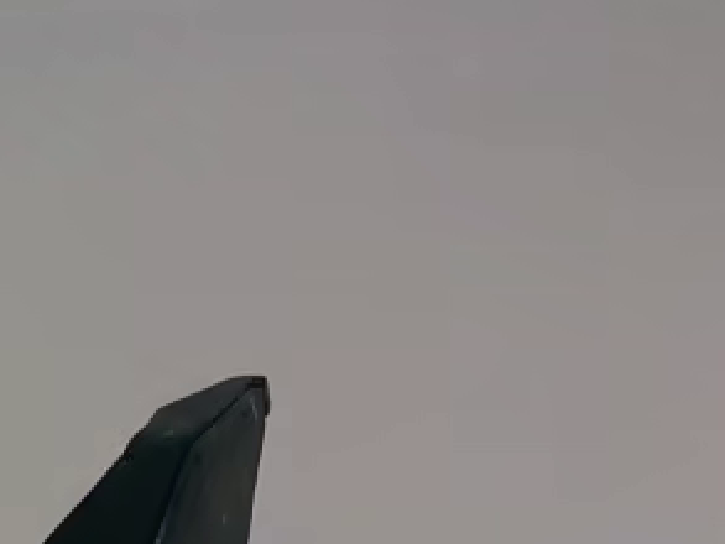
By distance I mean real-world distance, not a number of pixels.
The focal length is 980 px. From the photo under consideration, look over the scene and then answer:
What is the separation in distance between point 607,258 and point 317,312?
99mm

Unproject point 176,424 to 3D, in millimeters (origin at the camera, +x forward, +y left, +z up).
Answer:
(101, 19, -16)

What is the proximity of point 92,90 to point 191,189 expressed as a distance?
0.279 ft

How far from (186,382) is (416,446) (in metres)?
0.07

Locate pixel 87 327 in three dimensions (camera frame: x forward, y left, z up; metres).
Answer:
(0.282, 0.077, -0.016)

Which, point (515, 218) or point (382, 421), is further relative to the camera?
point (515, 218)

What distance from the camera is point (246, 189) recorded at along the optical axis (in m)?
0.34

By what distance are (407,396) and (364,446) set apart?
0.071 ft

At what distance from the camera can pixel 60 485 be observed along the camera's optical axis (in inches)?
9.28

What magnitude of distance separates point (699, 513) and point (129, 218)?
0.20 meters

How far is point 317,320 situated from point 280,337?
13 millimetres

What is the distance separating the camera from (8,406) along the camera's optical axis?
257mm

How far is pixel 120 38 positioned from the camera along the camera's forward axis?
43.3cm

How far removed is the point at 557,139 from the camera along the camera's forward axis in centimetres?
37.8

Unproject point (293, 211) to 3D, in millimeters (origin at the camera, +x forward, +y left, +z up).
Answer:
(331, 23, 20)

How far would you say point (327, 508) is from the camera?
231mm

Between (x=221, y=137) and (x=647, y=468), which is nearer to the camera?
(x=647, y=468)

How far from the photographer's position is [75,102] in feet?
1.27

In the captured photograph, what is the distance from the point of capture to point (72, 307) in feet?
0.95

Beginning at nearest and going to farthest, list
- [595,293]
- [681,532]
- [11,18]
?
1. [681,532]
2. [595,293]
3. [11,18]

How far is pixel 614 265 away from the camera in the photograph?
0.31m

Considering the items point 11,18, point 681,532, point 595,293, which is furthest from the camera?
point 11,18

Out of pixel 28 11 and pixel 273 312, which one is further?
pixel 28 11
